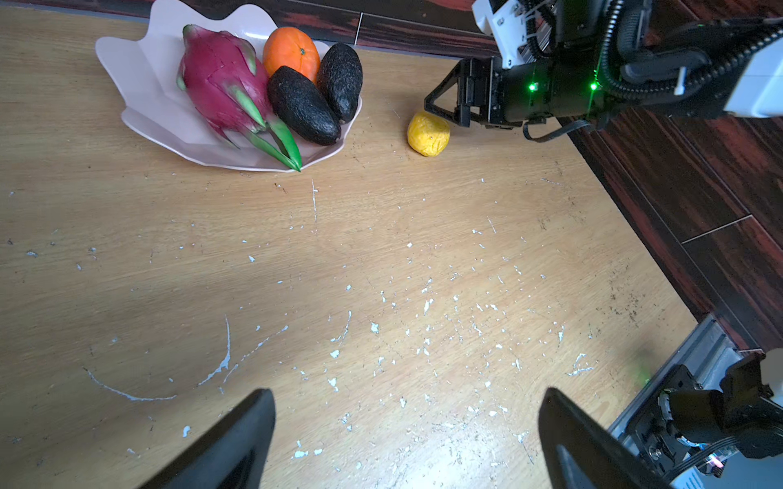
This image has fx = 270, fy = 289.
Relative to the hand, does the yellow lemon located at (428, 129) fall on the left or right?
Right.
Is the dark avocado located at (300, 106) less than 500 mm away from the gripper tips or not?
Yes.
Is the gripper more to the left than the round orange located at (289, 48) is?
No.
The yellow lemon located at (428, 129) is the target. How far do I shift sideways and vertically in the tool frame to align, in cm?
4.6 cm to the right, then 4.8 cm up.
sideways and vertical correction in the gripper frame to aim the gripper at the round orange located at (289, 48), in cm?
12.0 cm to the left, then 13.4 cm up.
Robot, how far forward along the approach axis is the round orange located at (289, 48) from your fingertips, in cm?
30.3 cm.
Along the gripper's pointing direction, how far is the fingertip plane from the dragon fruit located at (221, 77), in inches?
9.6 in.
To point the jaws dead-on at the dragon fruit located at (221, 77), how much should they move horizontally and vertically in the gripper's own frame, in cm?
17.0 cm to the left, then 10.5 cm up.
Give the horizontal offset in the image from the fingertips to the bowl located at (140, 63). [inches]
10.2 in to the left.
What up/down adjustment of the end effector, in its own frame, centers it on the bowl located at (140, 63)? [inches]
4.6 in up.
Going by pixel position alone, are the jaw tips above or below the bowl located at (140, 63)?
Below.
